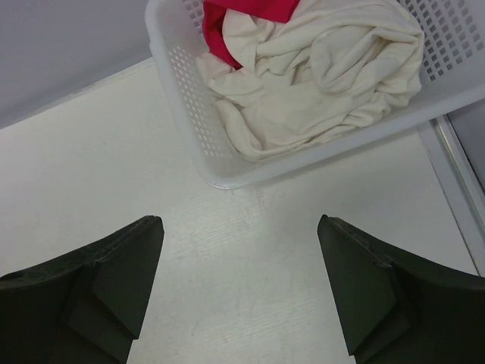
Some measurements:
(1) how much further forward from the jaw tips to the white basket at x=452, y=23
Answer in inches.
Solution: About 10.7 in along the axis.
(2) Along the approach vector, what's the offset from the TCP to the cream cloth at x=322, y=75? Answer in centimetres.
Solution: Estimated 21.9 cm.
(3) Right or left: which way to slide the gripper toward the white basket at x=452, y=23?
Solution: I'm going with right.
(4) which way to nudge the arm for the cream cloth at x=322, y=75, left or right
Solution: The answer is right.
